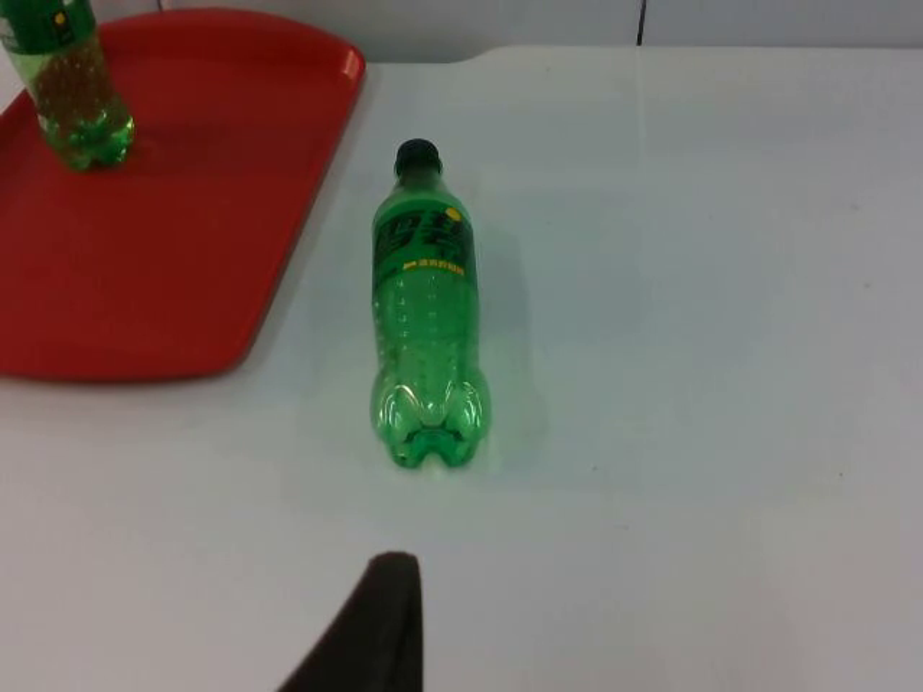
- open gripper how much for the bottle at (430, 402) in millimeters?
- 58 mm.
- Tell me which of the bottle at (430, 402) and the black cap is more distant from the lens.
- The black cap.
